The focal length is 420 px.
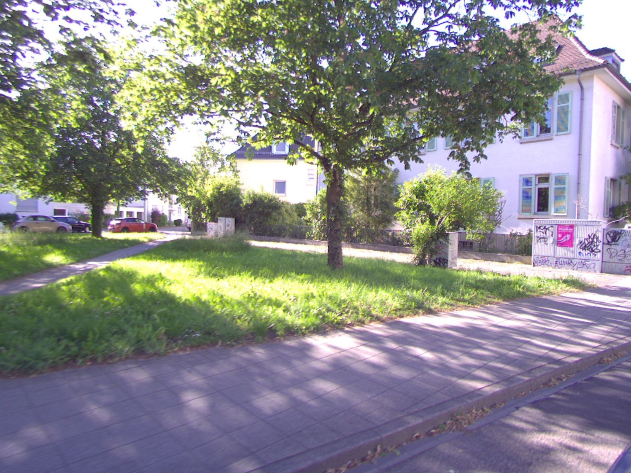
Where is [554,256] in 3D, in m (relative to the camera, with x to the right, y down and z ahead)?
(7.95, 0.64, 13.99)

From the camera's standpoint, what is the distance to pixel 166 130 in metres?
10.3

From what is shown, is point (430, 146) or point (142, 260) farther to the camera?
point (430, 146)

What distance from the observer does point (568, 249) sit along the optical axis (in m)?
13.7

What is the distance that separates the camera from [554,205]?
18.1m

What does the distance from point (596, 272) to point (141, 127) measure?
13.3 m

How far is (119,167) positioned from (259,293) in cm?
2330

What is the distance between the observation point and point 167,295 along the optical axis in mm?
6644

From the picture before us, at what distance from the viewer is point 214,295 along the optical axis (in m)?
6.76

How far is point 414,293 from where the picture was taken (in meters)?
7.35

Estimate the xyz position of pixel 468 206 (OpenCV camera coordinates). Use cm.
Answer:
(428, -80, 1172)

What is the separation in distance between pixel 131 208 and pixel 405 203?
44.9m

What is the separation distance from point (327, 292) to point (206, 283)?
254 cm

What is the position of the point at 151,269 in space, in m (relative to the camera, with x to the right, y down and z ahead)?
(-3.73, 0.72, 9.50)

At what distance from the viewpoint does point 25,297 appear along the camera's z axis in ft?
19.0

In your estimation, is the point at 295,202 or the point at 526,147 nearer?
the point at 526,147

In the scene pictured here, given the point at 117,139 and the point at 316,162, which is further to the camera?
the point at 117,139

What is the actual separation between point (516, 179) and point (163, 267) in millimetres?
16199

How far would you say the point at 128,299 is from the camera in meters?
6.07

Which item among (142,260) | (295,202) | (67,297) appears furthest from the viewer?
(295,202)

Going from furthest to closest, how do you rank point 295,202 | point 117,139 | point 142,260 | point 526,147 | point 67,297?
point 295,202 → point 117,139 → point 526,147 → point 142,260 → point 67,297

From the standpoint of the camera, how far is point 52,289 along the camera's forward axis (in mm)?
6703

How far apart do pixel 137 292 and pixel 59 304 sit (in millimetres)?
1135
